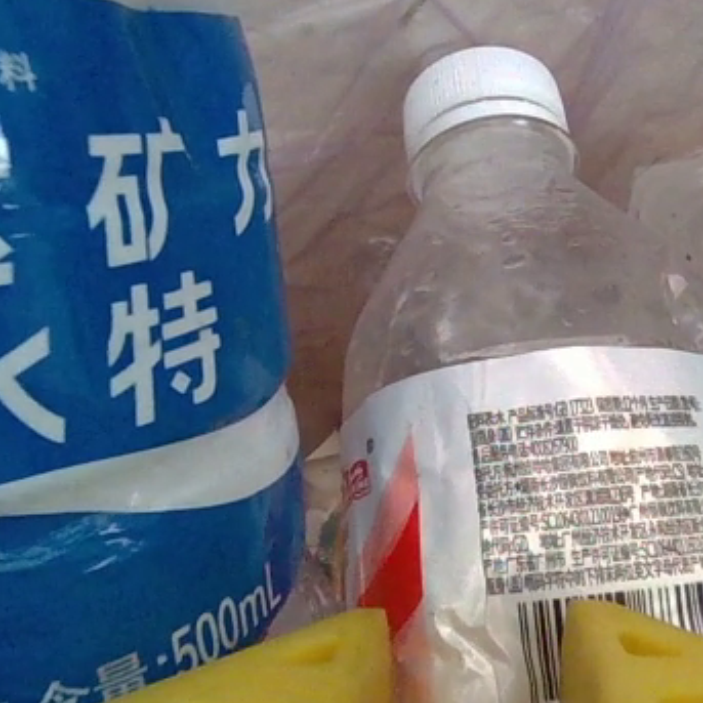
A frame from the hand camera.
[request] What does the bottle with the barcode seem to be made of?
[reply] It seems to be made of clear plastic.
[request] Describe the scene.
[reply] Two drink bottles are seen up close, one with a blue label on the left and a clear one with a white and red label on the right. Two yellow gripper fingers show at the bottom edge. Behind the bottles is a pale, wrinkled surface that looks like plastic sheeting.
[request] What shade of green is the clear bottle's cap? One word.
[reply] White
[request] Could you estimate how far the red-labelled bottle at x=585, y=494 is from the fingertips of the gripper in cm?
[reply] 2.2
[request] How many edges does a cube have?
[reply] Twelve edges
